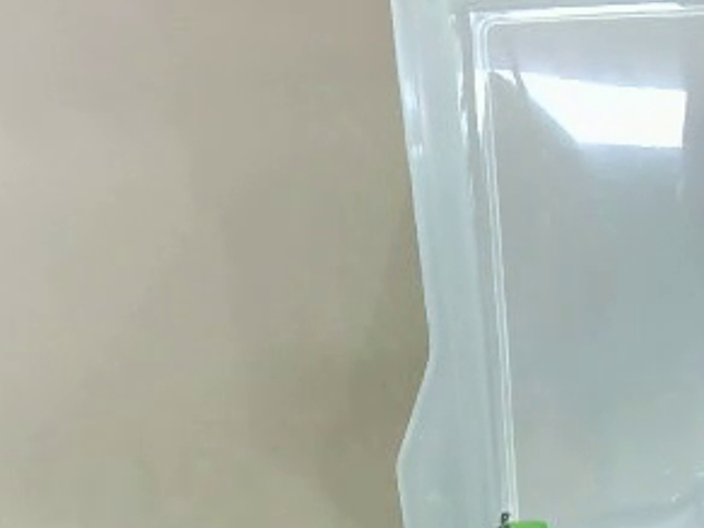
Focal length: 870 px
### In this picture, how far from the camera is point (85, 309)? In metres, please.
0.230 m or so.

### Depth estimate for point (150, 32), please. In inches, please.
8.1 in or so.

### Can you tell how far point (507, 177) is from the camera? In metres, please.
Roughly 0.197 m from the viewpoint.

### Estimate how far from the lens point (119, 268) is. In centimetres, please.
Somewhere near 22.5 cm.

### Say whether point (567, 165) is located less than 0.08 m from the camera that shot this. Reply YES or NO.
NO

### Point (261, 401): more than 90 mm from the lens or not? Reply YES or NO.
YES

